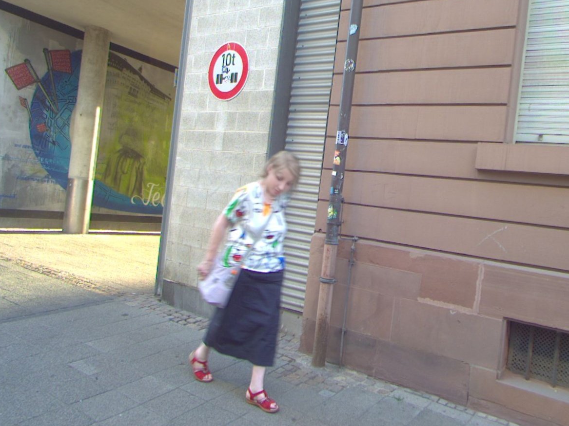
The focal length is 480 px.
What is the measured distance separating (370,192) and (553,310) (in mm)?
1618

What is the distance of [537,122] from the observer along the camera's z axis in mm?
3373

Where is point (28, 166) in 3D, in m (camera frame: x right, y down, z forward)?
(-5.17, -0.92, 10.51)

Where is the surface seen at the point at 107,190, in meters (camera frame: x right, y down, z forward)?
(-4.11, -0.53, 11.95)

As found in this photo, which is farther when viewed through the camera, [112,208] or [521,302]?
[112,208]

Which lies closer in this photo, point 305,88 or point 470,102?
point 470,102

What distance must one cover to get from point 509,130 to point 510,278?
1012 mm

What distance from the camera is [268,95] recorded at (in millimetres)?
4702

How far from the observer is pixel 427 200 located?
11.9 feet

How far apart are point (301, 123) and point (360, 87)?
2.85 ft

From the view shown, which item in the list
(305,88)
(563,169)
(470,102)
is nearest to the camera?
(563,169)

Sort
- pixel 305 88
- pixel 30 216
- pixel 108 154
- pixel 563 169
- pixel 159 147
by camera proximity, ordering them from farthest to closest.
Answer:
pixel 159 147
pixel 108 154
pixel 30 216
pixel 305 88
pixel 563 169

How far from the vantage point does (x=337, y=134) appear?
4149 millimetres

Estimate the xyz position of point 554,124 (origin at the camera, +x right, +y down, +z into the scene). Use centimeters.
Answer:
(195, -62, 327)

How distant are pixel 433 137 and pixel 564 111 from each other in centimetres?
95

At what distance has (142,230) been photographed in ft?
41.8

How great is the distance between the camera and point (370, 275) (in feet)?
12.6

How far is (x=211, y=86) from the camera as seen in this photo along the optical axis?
5112 mm

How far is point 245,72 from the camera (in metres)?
4.85

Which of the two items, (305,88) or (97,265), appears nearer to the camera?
(305,88)

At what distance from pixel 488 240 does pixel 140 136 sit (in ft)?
34.8

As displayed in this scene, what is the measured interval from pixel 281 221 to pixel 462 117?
1.55 m

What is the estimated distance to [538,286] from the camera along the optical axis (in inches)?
120
